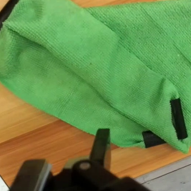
Which one is deeper in the image, point (88, 177) or the towel at (80, 64)?
=> The towel at (80, 64).
please estimate depth for point (164, 146)
[mm]
=> 301 mm.
Give me the depth of point (79, 26). [mm]
=> 245 mm.
Tell me the distance from the viewpoint to point (128, 16). [mm]
=> 251 mm.
What is the Euclidean distance between the towel at (80, 64) and point (164, 146)? [mm]
=> 137 mm.
How far does point (76, 49) lie from the point of view of this shot? [mm]
=> 247 mm.
